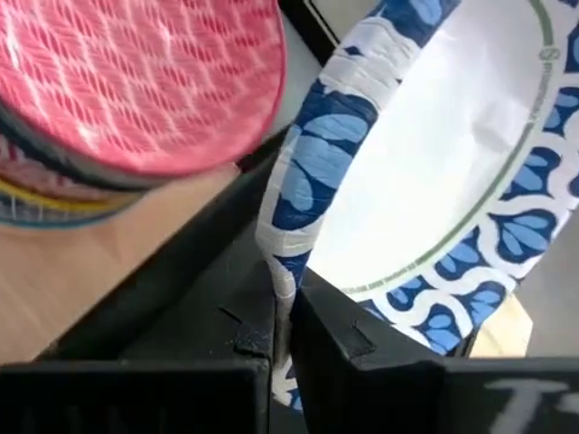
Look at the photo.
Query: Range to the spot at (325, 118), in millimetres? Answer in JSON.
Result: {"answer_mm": 76}
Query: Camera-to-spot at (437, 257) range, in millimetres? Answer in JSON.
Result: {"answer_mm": 186}
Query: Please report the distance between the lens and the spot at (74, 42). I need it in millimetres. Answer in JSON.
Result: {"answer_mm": 109}
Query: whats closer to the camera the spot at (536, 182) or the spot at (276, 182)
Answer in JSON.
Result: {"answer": "spot at (276, 182)"}
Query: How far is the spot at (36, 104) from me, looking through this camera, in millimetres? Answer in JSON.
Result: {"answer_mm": 97}
